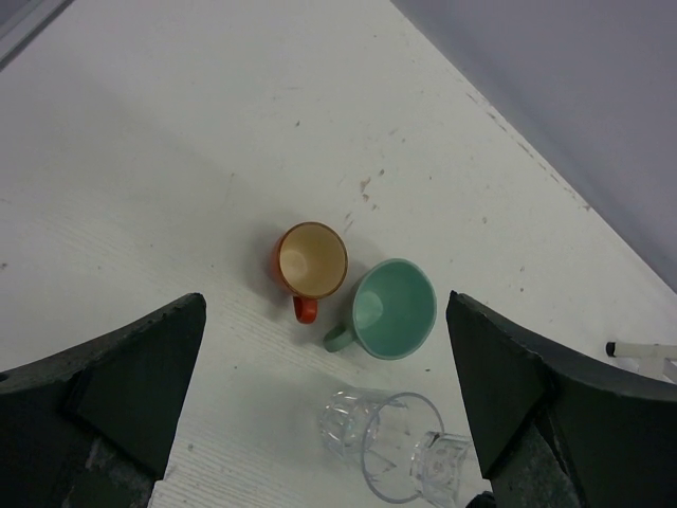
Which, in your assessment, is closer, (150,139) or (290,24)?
(150,139)

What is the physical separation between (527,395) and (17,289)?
0.337m

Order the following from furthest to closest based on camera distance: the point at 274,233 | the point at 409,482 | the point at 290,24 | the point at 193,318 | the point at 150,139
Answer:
the point at 290,24 > the point at 274,233 > the point at 150,139 > the point at 409,482 > the point at 193,318

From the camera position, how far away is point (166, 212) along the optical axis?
34.4cm

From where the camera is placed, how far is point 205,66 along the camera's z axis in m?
0.377

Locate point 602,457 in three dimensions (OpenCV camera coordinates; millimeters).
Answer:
(41, 32, 65)

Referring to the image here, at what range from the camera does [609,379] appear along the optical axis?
0.076 metres

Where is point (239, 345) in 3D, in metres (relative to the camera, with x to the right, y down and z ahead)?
(-0.092, 0.077, 0.359)

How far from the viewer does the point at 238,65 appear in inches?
15.44

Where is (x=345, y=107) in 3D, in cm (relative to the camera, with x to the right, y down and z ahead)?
(0.0, -16.3, 44.7)

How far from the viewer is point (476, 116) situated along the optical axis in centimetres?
54.8

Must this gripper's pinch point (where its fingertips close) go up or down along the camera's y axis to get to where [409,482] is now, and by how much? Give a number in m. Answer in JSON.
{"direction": "down", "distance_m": 0.152}

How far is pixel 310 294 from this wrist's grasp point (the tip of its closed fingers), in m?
0.192

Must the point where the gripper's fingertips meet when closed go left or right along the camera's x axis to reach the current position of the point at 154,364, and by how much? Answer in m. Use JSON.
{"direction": "left", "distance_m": 0.044}

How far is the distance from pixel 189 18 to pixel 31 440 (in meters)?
0.406

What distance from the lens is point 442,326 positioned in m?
0.474

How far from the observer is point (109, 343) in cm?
10.0

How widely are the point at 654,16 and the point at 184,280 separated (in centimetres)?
54.7

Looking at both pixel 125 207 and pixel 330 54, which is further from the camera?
pixel 330 54

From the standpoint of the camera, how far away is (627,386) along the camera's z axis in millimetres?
71

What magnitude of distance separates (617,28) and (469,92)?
0.171m

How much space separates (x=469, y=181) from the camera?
52.6cm

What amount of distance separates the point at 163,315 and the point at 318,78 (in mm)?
376

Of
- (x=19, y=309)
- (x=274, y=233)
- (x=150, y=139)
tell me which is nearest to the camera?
(x=19, y=309)

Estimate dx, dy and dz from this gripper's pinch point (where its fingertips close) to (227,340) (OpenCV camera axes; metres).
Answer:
(-0.093, 0.047, 0.207)

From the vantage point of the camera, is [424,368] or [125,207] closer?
[125,207]

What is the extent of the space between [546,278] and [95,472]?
59.6cm
